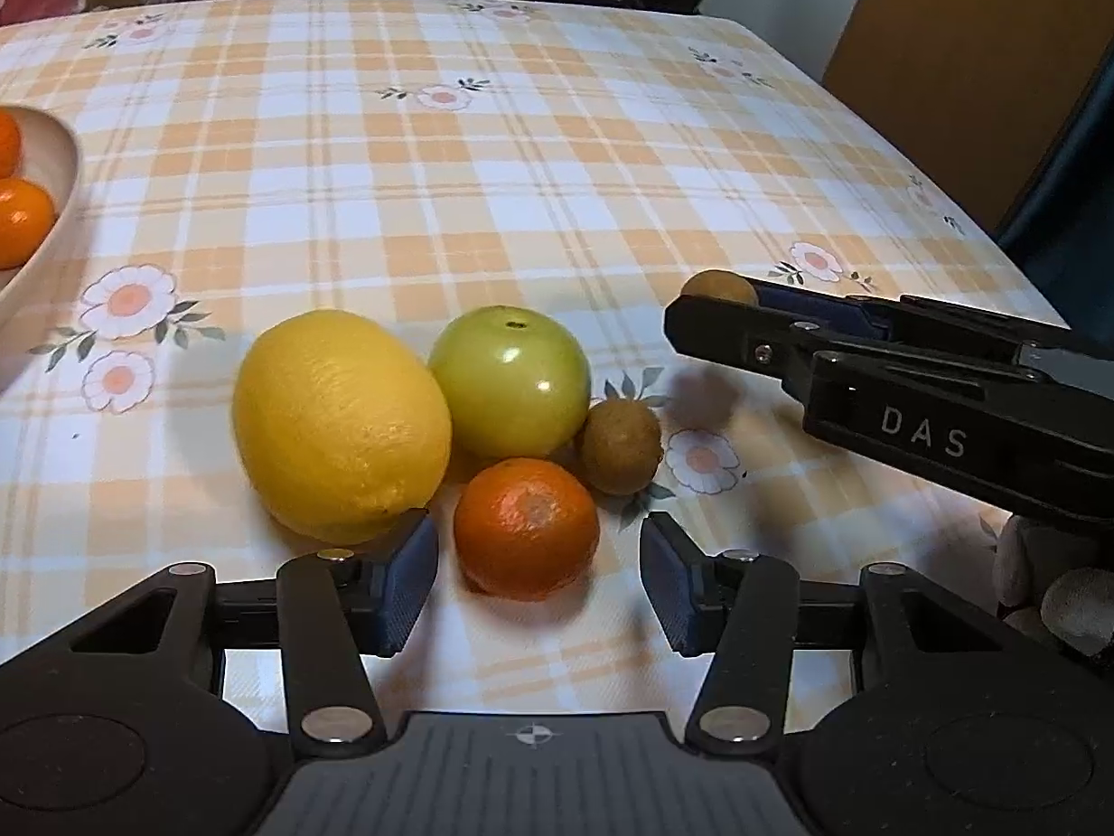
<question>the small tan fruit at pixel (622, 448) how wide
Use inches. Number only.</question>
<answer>1.0</answer>
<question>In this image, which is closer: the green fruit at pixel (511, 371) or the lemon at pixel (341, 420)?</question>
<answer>lemon</answer>
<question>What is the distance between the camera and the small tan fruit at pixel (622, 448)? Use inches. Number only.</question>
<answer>7.5</answer>
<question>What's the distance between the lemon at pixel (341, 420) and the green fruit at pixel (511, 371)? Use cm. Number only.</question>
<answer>5.3</answer>
